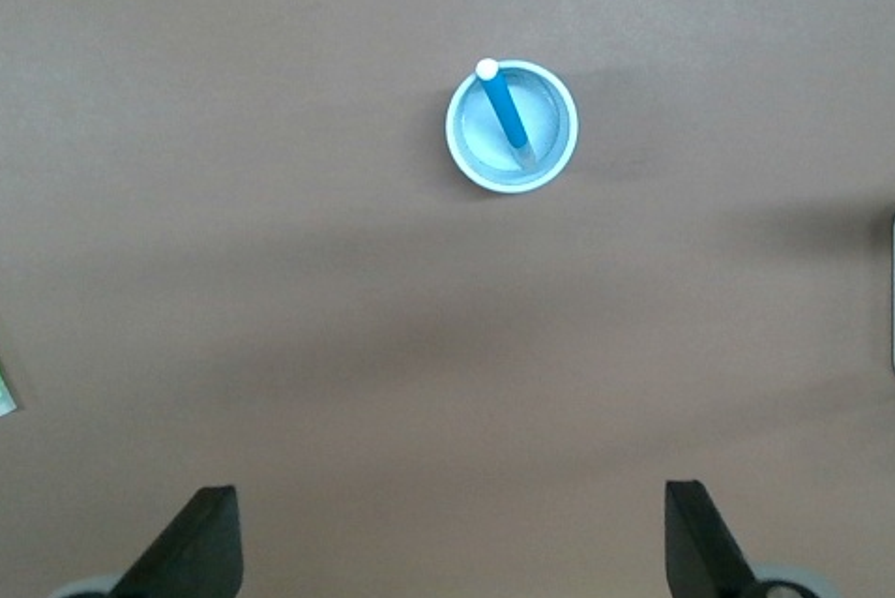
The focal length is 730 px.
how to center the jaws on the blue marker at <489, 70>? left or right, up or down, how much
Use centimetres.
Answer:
right: 0.7 cm and up: 13.0 cm
